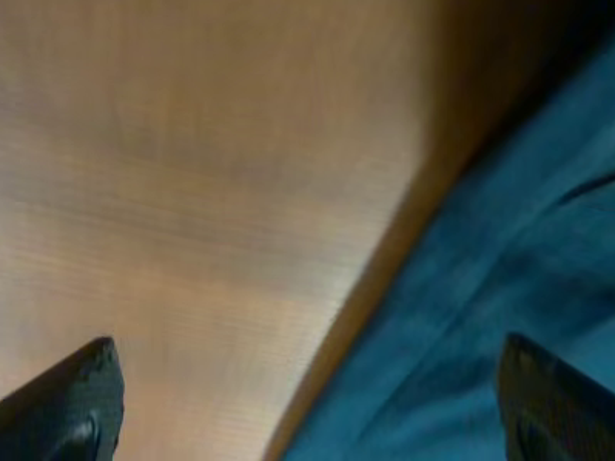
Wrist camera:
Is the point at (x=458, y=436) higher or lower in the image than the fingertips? lower
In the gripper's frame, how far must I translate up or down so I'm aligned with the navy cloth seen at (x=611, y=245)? down 2.3 cm
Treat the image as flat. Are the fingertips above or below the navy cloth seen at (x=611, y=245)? below
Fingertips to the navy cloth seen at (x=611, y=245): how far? 13.1 cm
